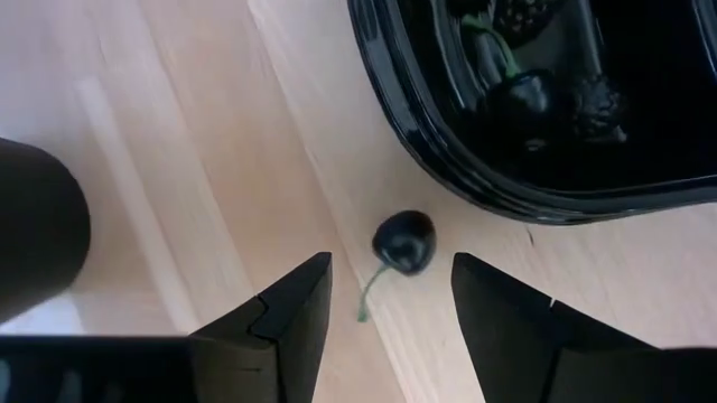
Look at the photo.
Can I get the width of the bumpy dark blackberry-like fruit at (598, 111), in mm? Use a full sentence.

The physical width of the bumpy dark blackberry-like fruit at (598, 111) comes out to 17 millimeters.

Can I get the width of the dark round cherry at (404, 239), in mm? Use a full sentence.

The physical width of the dark round cherry at (404, 239) comes out to 25 millimeters.

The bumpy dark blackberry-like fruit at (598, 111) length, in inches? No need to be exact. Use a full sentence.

At its longest, the bumpy dark blackberry-like fruit at (598, 111) measures roughly 1 inch.

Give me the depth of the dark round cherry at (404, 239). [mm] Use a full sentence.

The z-distance from the camera to the dark round cherry at (404, 239) is 146 millimeters.

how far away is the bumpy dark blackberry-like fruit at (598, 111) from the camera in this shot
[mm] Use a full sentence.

In camera coordinates, the bumpy dark blackberry-like fruit at (598, 111) has a depth of 127 millimeters.

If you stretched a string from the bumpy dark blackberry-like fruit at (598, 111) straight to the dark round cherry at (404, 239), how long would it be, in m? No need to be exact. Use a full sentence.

Between the bumpy dark blackberry-like fruit at (598, 111) and the dark round cherry at (404, 239), the distance is 0.08 meters.

